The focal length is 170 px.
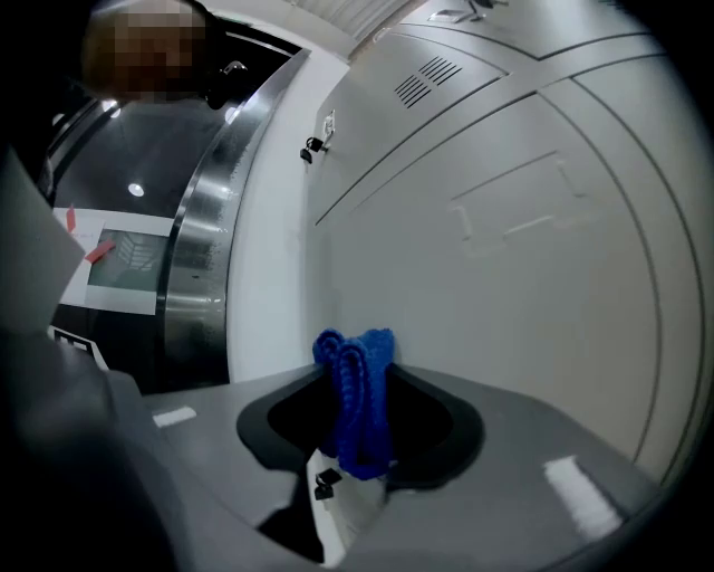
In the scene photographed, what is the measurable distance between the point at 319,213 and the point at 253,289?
0.477 ft

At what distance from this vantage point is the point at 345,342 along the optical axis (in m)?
0.095

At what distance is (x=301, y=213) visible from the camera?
0.288 metres

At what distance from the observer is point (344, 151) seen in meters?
0.196

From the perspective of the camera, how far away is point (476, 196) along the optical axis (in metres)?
0.077

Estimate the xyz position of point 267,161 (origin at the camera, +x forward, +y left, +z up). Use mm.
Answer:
(268, 181, 242)

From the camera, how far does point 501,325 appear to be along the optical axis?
0.065 metres

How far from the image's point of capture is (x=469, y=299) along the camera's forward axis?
0.079 metres

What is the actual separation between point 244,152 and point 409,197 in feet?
1.040

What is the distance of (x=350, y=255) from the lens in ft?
0.526

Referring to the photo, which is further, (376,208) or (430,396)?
(376,208)

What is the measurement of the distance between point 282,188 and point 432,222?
29.9 centimetres

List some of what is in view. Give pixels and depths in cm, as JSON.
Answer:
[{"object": "blue cloth", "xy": [355, 385], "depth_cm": 9.3}]

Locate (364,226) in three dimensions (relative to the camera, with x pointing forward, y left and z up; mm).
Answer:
(149, -5, 52)

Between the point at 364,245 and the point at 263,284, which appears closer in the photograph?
the point at 364,245

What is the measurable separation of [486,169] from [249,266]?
0.283 meters

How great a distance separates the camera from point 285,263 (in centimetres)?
25.9

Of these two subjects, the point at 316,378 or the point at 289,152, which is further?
the point at 289,152
